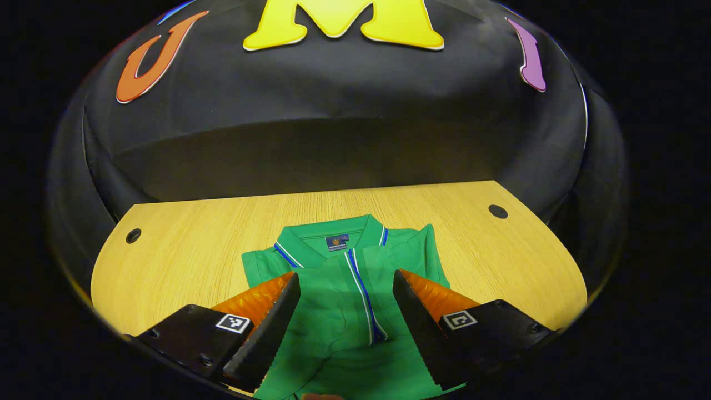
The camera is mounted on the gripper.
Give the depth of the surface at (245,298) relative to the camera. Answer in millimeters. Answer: 79 mm
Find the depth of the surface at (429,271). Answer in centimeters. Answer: 21.6 cm
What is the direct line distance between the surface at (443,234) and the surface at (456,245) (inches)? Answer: 1.3 in
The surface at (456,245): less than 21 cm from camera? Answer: nope
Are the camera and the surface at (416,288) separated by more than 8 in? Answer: nope
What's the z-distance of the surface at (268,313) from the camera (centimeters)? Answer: 7.0 cm
